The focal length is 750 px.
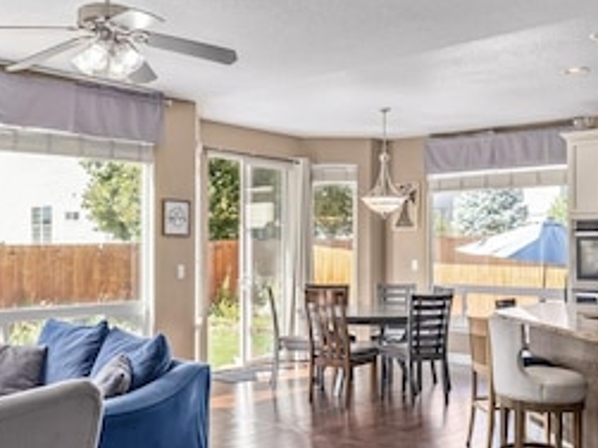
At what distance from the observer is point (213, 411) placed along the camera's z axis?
19.4 ft

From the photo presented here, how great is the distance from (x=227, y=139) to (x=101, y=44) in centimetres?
461

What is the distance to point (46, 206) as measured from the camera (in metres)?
5.79

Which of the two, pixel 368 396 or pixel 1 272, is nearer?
pixel 1 272

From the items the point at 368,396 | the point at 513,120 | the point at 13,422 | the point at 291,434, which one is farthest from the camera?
the point at 513,120

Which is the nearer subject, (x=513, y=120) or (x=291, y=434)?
(x=291, y=434)

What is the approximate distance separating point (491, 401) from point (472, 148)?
14.0 ft

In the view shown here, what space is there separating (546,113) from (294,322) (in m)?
3.47

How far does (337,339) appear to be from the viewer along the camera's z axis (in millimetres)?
6517

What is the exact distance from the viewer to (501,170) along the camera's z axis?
8197mm

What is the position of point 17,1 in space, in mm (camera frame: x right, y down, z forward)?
(-1487, -1168, 3919)

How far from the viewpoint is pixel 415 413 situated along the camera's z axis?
5953 mm

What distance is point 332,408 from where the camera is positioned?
6.04 metres

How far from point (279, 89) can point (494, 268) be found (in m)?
3.56

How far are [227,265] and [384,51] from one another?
3.69 m

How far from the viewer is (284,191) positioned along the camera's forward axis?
8.66 meters

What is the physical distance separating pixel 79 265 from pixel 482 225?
4.54 metres

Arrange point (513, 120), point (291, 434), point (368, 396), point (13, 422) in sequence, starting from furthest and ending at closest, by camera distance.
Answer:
point (513, 120) → point (368, 396) → point (291, 434) → point (13, 422)

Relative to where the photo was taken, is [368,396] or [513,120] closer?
[368,396]

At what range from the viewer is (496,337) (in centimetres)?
432

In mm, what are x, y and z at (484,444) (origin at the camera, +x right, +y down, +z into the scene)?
(1230, 1480, 5067)

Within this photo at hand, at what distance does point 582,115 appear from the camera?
7506mm

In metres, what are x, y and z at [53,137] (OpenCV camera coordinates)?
(-1.90, -0.66, 5.71)
